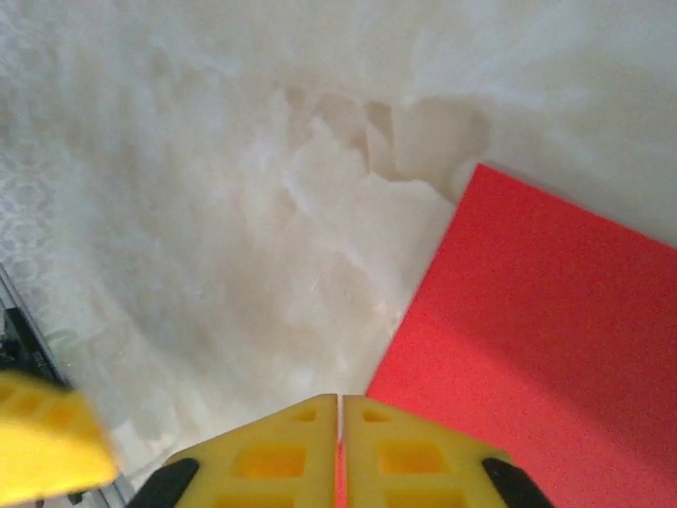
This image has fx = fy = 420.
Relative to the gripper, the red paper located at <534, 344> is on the right.
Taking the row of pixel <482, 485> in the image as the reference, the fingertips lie above it.
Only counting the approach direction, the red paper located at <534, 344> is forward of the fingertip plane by 15 mm.
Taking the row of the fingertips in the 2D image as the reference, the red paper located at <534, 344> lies above it.
